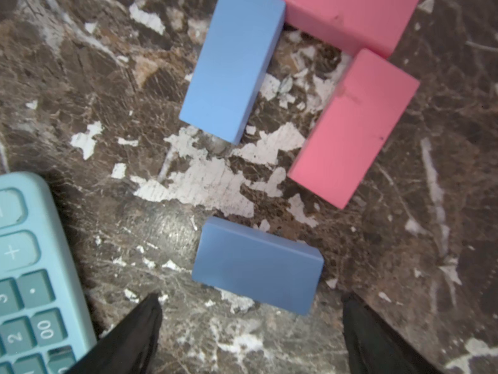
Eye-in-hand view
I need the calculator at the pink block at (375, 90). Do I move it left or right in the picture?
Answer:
Right
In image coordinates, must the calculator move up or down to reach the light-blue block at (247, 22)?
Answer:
Up
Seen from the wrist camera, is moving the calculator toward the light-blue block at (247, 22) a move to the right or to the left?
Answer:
Right
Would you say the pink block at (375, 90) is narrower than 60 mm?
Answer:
Yep
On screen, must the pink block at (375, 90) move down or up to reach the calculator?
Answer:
Down
